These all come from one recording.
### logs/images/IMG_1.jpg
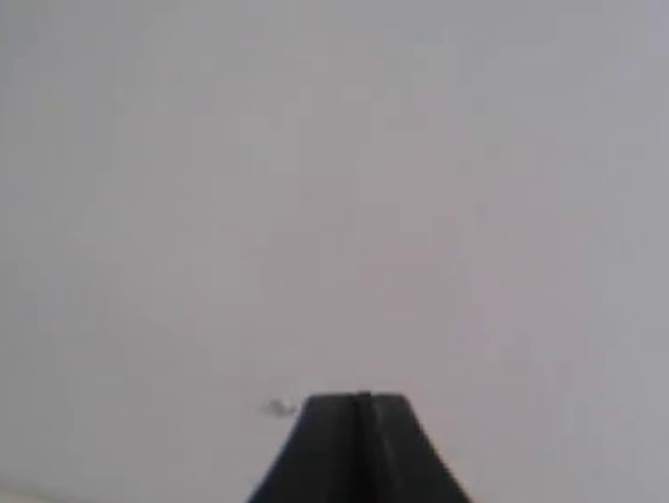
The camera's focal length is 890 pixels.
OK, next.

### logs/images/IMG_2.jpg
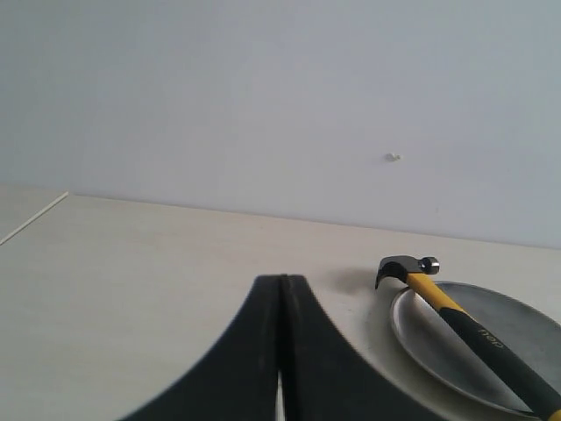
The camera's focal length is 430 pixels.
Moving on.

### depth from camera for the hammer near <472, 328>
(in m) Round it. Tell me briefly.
Somewhere near 0.43 m.

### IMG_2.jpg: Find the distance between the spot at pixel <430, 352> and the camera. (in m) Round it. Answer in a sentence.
It's 0.44 m away.

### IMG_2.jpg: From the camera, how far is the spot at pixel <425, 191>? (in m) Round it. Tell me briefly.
Around 0.69 m.

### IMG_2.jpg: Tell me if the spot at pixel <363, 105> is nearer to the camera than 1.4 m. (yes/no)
Yes

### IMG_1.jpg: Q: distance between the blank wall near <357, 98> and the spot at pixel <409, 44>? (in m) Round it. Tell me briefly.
Roughly 0.06 m in a straight line.

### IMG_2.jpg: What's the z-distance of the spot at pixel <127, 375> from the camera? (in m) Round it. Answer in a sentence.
The camera is 0.38 m from the spot at pixel <127, 375>.

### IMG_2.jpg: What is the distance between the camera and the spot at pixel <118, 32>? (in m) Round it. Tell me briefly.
About 0.64 m from the camera.

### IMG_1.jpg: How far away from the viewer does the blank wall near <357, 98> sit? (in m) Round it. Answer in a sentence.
I'd say 0.65 m.

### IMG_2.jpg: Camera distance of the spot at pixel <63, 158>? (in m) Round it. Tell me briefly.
Roughly 0.73 m.

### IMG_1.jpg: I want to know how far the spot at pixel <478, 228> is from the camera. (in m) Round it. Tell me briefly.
Depth: 0.69 m.

